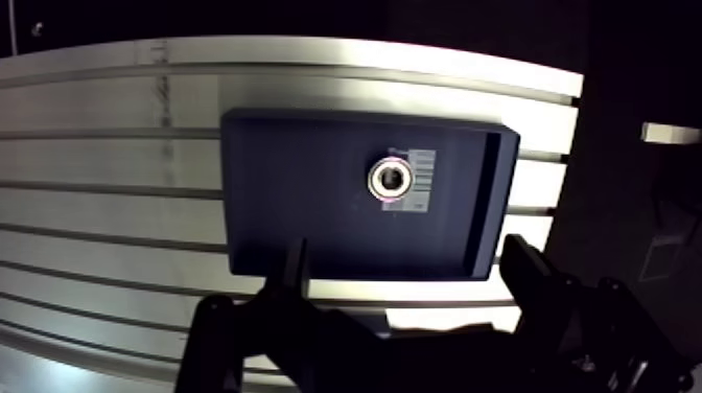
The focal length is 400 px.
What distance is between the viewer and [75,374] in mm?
387

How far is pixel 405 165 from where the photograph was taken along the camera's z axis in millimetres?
285

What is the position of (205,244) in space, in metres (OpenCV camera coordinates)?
(-0.112, 0.037, 0.331)

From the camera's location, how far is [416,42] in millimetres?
266

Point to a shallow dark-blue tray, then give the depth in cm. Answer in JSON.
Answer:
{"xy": [291, 167], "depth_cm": 29.5}

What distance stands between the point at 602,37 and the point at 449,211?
51.37 inches

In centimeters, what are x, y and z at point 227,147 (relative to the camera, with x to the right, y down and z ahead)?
(-7.5, -3.6, 26.9)

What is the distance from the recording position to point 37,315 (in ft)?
1.204

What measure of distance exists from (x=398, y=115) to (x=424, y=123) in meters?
0.023

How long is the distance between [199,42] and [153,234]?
168 millimetres

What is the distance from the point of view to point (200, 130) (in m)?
0.291

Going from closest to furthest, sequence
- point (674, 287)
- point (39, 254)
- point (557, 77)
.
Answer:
point (557, 77), point (39, 254), point (674, 287)

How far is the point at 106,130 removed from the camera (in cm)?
28.8

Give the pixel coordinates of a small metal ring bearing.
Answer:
(390, 178)

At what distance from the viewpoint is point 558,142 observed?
0.965 feet

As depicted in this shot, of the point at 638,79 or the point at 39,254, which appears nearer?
the point at 39,254

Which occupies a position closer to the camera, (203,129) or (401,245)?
(203,129)

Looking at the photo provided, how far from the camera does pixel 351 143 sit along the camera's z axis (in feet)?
0.947

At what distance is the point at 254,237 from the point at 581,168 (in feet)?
4.592
